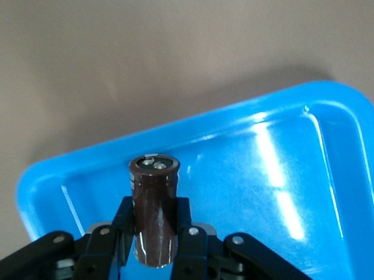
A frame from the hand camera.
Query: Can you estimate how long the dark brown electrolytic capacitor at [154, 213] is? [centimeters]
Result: The physical length of the dark brown electrolytic capacitor at [154, 213] comes to roughly 7 cm.
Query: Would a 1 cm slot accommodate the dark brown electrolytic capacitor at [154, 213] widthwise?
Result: No.
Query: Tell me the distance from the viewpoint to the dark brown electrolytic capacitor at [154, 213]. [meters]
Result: The distance between the lens and the dark brown electrolytic capacitor at [154, 213] is 0.14 m.
